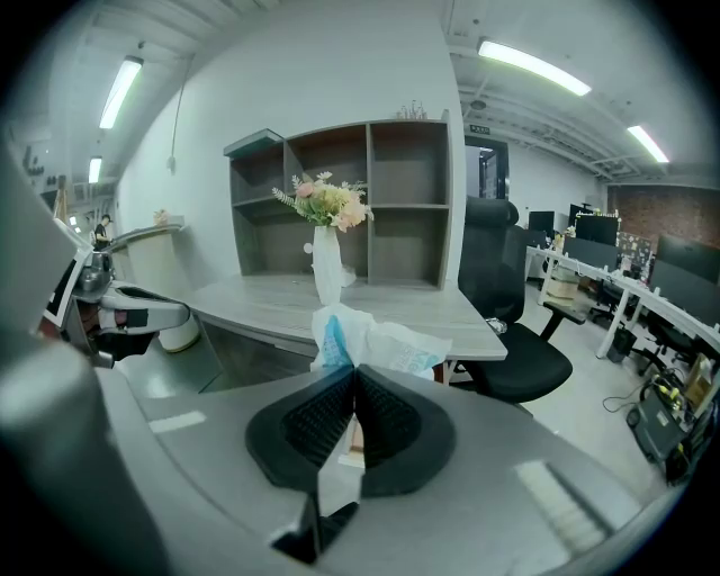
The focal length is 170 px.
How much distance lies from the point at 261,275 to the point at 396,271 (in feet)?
2.07

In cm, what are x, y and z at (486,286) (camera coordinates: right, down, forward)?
(70.5, 1.6, 80.9)

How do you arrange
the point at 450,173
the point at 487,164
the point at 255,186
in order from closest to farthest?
the point at 450,173 → the point at 255,186 → the point at 487,164

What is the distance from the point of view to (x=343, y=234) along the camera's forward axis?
2.293 ft

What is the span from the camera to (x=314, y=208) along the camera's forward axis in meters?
0.36

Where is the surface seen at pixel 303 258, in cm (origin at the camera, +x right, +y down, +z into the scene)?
(-25.6, -11.8, 76.8)

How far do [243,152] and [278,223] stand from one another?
1.147 ft

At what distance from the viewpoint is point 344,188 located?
1.205 feet

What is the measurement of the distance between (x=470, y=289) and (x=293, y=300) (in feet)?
2.90

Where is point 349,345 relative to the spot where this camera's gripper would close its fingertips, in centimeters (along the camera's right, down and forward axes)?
(0.1, -1.1, 0.4)

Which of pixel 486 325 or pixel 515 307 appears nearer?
pixel 486 325

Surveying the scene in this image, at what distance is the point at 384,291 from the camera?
553 millimetres

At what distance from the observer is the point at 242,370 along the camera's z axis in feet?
2.30

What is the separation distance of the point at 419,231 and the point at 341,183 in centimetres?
35.7

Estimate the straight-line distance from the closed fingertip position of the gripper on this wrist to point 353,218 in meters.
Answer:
0.30

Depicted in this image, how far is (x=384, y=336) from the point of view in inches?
4.37

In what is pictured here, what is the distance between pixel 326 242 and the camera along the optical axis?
40.0cm

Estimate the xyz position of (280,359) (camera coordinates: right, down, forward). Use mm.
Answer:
(-397, 390, 789)

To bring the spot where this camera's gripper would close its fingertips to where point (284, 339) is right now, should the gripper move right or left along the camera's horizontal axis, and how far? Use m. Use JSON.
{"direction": "left", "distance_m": 0.181}

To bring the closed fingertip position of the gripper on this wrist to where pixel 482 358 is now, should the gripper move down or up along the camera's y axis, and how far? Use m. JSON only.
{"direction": "down", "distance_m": 0.084}

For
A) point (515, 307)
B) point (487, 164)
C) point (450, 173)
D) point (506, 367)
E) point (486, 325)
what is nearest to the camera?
point (486, 325)

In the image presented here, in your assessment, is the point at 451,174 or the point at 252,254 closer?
the point at 451,174

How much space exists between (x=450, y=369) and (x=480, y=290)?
70.2 centimetres

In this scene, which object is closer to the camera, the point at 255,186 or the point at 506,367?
the point at 506,367

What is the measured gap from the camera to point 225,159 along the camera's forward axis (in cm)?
67.2

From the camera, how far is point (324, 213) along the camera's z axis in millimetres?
365

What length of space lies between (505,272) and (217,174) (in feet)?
5.64
